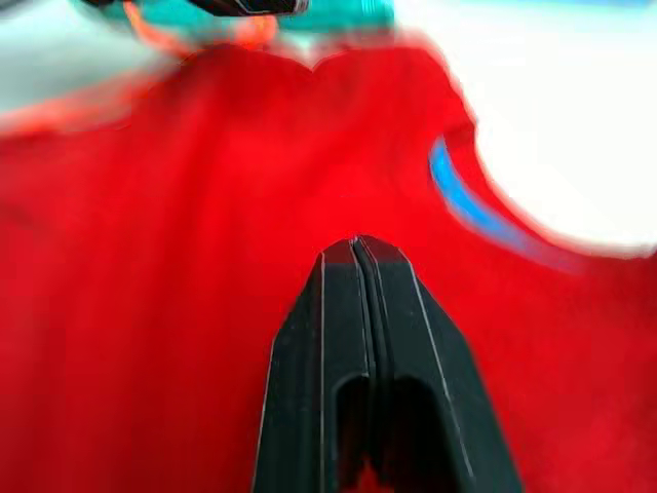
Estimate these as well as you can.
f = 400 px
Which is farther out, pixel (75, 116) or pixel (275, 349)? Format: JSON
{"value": "pixel (75, 116)"}
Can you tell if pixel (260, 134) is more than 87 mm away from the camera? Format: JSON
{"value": true}
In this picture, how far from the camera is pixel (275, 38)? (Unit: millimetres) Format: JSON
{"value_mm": 220}
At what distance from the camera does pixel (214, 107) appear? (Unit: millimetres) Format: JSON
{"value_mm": 187}
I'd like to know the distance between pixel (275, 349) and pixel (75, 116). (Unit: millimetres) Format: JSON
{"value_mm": 181}
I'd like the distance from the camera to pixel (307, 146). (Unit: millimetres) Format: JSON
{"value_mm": 181}
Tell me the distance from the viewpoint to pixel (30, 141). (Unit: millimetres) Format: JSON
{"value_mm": 167}
